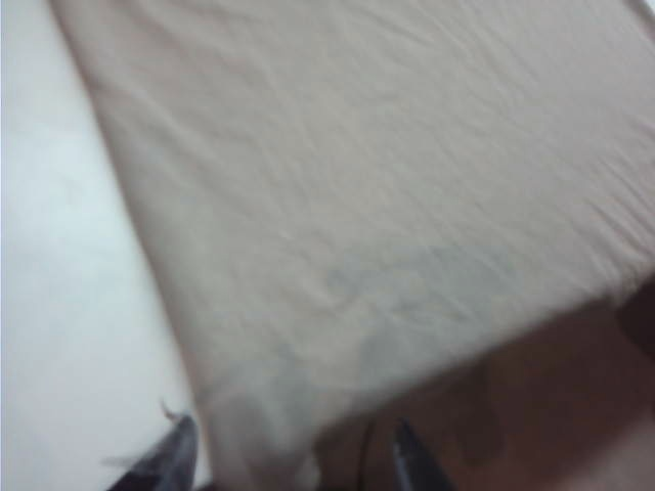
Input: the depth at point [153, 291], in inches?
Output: 6.7in
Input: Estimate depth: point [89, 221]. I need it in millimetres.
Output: 170mm
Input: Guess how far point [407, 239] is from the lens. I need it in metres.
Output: 0.223m
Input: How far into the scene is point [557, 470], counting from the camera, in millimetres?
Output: 219mm
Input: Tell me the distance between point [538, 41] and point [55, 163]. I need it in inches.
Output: 13.2in
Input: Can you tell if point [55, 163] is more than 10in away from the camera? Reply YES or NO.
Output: NO
